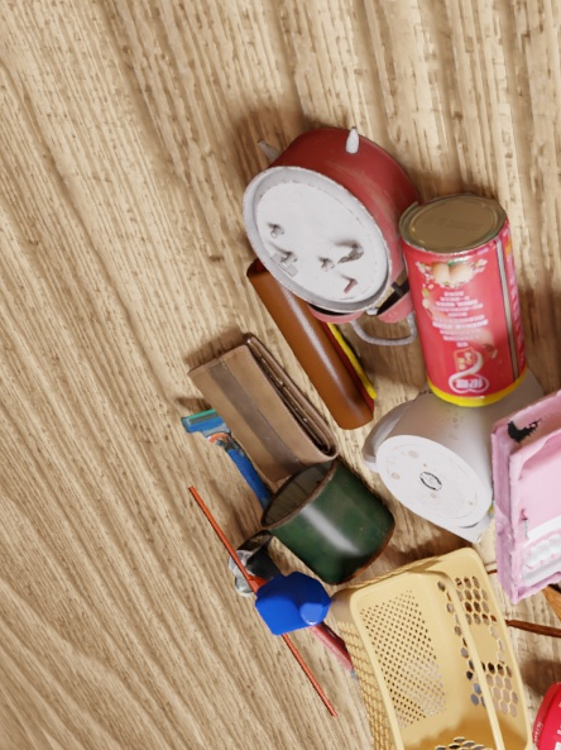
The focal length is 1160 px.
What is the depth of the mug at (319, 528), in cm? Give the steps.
Endpoints: (288, 478), (372, 561)
Actual span ~ 10.0 cm
Span in the image = sqrt((372 - 288)**2 + (561 - 478)**2) = 118 px
Depth = focal length * actual span / span in the image = 1160 * 10.0 / 118 = 98.3 cm
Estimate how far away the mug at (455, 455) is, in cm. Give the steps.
Endpoints: (526, 370), (456, 534)
Actual span ~ 12.5 cm
Span in the image = sqrt((526 - 456)**2 + (534 - 370)**2) = 178 px
Depth = focal length * actual span / span in the image = 1160 * 12.5 / 178 = 81.5 cm
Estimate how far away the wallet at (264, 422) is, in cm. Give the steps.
Endpoints: (223, 353), (307, 466)
Actual span ~ 11.6 cm
Span in the image = sqrt((307 - 223)**2 + (466 - 353)**2) = 141 px
Depth = focal length * actual span / span in the image = 1160 * 11.6 / 141 = 95.4 cm
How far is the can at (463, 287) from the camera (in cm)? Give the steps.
Endpoints: (446, 196), (481, 406)
Actual span ~ 13.4 cm
Span in the image = sqrt((481 - 446)**2 + (406 - 196)**2) = 213 px
Depth = focal length * actual span / span in the image = 1160 * 13.4 / 213 = 73.0 cm
